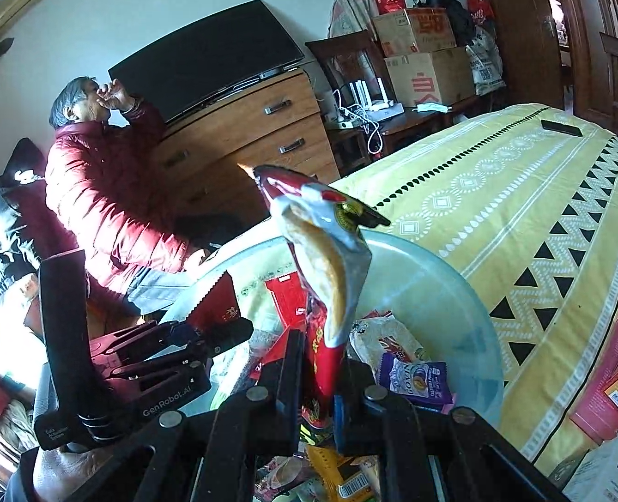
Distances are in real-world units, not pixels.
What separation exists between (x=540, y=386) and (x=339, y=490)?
24.5cm

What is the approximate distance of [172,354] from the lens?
5.92 inches

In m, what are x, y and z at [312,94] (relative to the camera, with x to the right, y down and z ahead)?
(0.011, -0.621, 1.006)

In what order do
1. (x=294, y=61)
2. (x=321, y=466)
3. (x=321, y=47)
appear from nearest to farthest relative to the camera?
(x=321, y=466) → (x=294, y=61) → (x=321, y=47)

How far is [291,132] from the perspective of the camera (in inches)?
41.67

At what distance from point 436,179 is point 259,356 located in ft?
1.634

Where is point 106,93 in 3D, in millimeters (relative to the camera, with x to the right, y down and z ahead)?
(-605, -483, 591)

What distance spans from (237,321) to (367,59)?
1.645m

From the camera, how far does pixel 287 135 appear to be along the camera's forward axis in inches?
41.63

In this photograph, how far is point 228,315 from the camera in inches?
7.76

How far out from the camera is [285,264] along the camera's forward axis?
364mm

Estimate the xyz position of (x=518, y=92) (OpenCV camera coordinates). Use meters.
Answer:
(1.646, -1.302, 1.530)

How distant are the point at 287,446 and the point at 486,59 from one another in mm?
2083

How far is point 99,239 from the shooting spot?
0.536 metres

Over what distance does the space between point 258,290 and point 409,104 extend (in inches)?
53.94

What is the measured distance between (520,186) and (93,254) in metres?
0.956

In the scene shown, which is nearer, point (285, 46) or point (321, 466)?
point (321, 466)

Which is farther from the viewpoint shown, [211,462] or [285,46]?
[285,46]

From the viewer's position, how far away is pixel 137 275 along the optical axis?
2.030 ft

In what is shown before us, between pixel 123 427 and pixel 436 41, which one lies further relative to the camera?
pixel 436 41

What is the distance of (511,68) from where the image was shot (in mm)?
1467

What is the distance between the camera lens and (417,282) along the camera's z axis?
27.3cm

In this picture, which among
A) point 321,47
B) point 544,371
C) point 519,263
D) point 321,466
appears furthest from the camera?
point 321,47
